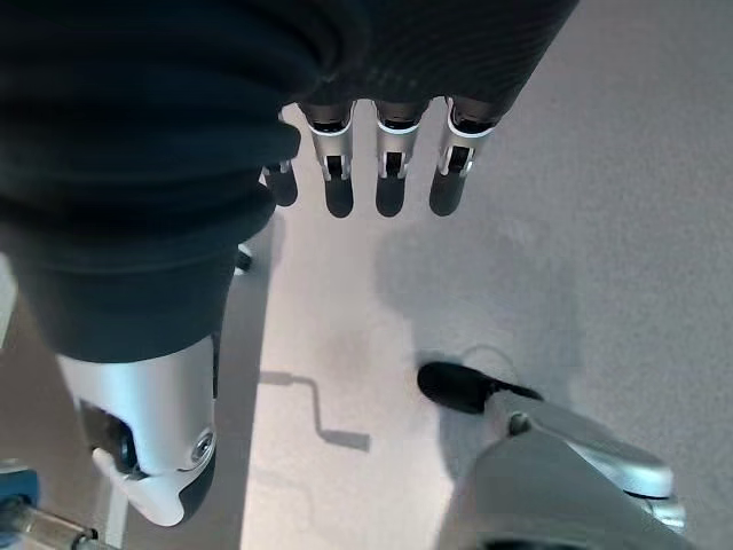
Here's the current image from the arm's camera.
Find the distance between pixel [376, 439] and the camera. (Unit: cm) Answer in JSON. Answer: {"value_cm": 61.5}
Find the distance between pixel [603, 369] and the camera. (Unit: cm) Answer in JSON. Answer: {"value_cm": 56.6}
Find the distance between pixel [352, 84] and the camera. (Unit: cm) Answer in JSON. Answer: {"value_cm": 7.6}
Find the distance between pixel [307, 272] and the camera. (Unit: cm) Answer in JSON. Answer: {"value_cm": 68.5}
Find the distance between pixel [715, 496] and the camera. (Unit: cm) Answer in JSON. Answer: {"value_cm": 51.1}
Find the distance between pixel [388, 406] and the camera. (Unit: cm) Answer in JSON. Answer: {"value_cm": 61.8}
